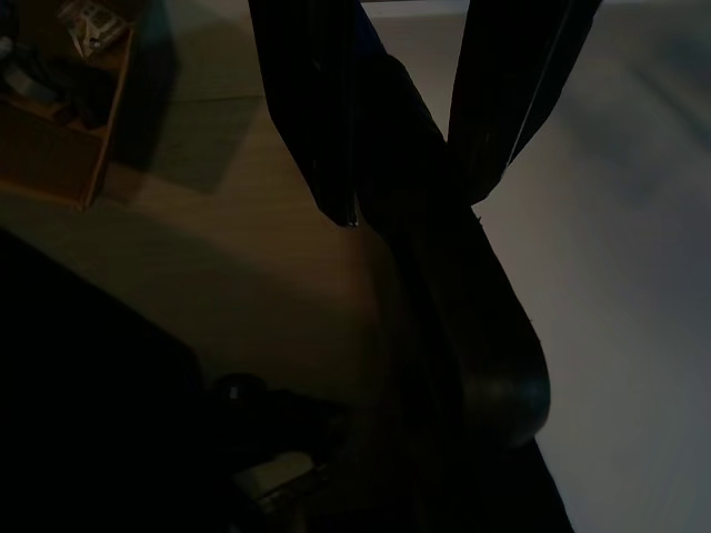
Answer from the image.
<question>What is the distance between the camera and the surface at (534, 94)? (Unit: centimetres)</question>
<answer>6.9</answer>
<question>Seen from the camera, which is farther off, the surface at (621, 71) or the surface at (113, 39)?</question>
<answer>surface at (113, 39)</answer>
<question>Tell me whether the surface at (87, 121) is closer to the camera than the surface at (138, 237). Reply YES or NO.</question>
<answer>YES</answer>
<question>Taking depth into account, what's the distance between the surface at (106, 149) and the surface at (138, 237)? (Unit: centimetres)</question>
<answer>32.7</answer>
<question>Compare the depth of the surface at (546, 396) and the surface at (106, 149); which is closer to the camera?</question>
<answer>surface at (546, 396)</answer>
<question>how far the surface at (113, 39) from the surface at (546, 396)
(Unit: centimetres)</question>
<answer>69.4</answer>
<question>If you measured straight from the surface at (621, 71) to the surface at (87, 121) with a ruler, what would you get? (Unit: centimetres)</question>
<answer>67.4</answer>
